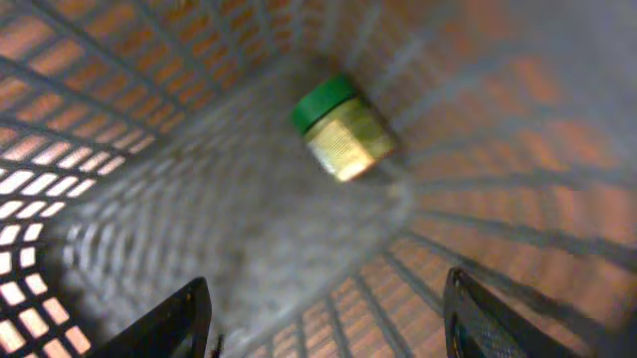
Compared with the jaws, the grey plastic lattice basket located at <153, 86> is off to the left.
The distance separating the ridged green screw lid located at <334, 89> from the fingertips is 22 cm.
